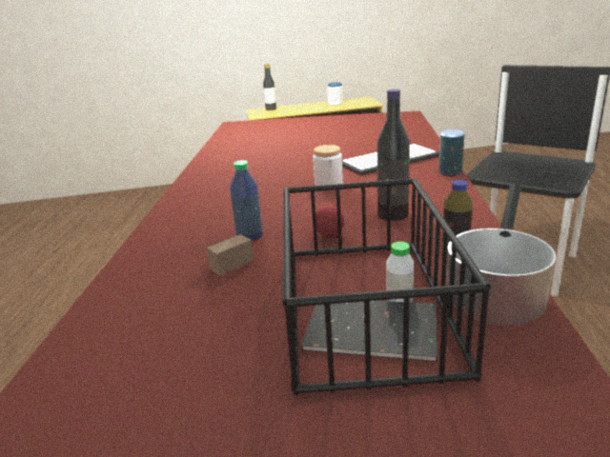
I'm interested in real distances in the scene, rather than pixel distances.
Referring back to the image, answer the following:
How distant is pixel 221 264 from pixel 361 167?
2.215 ft

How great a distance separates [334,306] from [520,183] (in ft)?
4.640

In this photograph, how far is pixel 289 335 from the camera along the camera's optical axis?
67.6 cm

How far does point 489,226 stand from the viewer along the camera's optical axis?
1.165m

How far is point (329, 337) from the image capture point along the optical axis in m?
0.679

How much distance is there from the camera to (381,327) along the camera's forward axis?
0.834 m

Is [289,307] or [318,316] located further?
[318,316]

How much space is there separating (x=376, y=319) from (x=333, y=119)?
149.5 centimetres

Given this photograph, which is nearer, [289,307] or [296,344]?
[289,307]

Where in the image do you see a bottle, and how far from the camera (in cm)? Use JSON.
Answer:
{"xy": [393, 161], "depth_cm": 116.3}

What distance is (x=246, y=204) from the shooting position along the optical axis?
3.737 ft

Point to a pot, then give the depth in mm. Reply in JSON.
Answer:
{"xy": [507, 258], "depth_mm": 949}

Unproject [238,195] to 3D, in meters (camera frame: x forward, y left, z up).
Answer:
(1.131, 0.147, 0.073)

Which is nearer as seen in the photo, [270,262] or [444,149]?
[270,262]

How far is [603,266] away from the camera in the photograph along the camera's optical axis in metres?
2.288

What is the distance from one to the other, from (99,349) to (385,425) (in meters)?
0.484

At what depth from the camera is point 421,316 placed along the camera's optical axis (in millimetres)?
852

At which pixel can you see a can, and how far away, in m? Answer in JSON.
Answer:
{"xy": [451, 152], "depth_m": 1.441}

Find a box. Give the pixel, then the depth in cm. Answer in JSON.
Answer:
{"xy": [230, 254], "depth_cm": 104.2}

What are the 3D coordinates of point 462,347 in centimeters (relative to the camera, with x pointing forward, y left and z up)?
(77.0, -23.8, -17.9)

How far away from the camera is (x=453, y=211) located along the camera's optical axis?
105.6 centimetres
